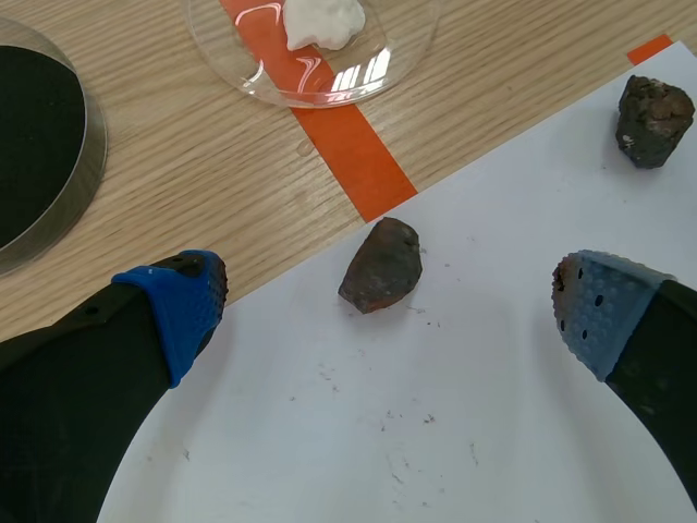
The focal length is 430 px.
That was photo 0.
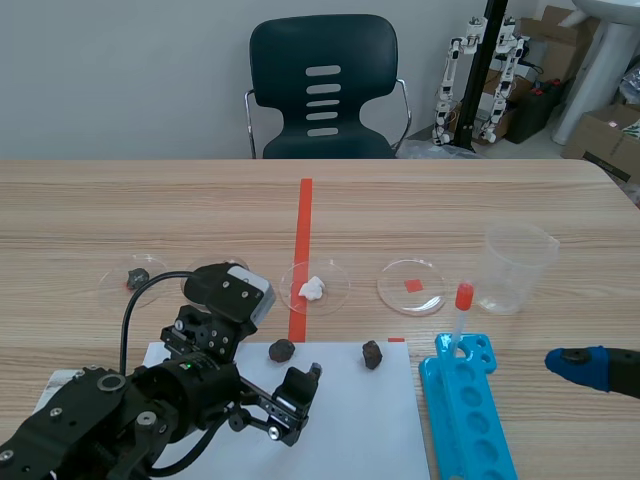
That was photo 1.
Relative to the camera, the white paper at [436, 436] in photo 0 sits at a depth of 12 cm.
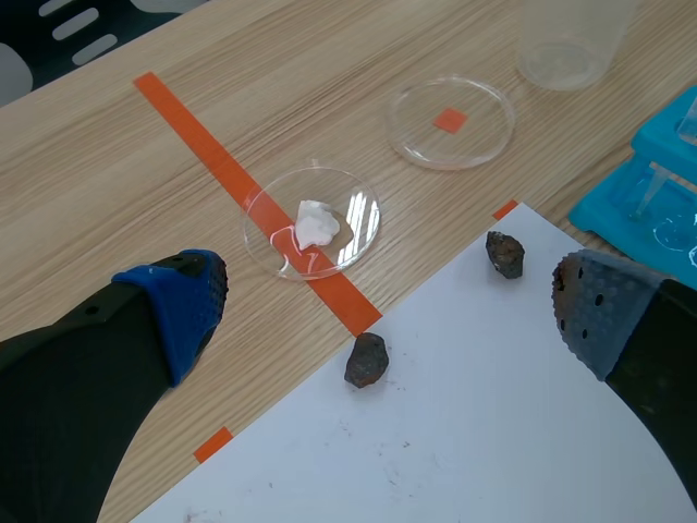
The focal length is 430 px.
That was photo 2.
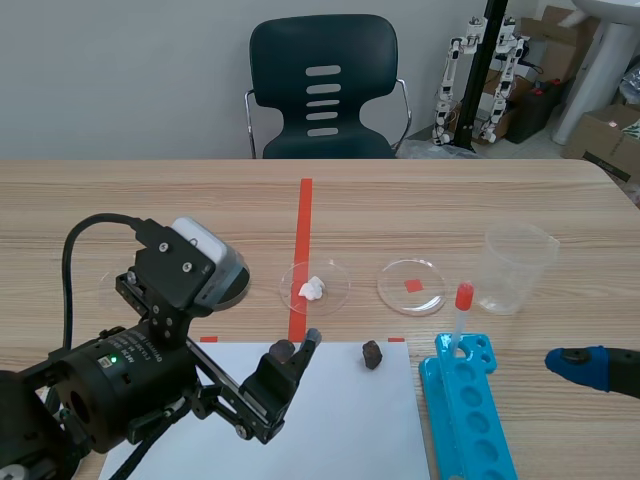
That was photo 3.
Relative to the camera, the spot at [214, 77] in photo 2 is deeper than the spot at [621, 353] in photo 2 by 28 cm.
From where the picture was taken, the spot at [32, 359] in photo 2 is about 6 cm away.
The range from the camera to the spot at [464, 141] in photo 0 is 14 cm.
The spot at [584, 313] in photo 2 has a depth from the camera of 10 cm.
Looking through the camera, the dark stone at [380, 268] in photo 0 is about 11 cm away.
